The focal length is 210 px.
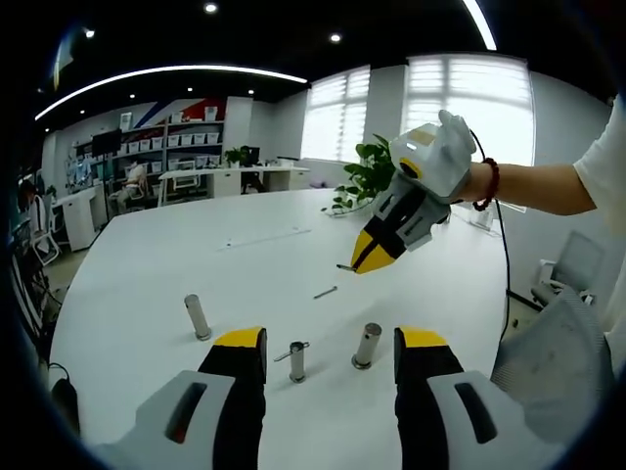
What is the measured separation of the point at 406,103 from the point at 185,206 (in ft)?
9.163

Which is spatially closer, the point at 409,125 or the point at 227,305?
the point at 227,305

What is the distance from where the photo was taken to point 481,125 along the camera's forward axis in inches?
61.52

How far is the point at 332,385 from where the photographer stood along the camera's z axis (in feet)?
0.622

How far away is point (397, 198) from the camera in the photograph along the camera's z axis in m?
0.224

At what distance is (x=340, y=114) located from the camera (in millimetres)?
3189

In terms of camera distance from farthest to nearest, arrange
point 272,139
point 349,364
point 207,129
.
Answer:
point 272,139 → point 207,129 → point 349,364

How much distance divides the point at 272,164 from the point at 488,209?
3545 mm

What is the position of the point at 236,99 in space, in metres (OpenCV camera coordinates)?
(-2.332, -3.565, 4.037)

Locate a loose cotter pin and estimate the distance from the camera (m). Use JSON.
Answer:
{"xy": [325, 290], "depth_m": 0.362}

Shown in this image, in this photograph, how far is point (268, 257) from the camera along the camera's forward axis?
1.481 feet

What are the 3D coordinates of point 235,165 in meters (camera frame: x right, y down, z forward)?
(-1.498, -1.183, 2.985)

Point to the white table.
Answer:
[148, 255]

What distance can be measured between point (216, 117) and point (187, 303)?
5.456m

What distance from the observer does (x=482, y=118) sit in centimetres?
152.5

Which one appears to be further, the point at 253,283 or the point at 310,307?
the point at 253,283

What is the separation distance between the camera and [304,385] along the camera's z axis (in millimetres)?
186

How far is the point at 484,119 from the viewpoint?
151.0cm

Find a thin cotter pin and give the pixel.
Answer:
(342, 266)

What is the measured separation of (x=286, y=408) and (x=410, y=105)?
9.985 feet
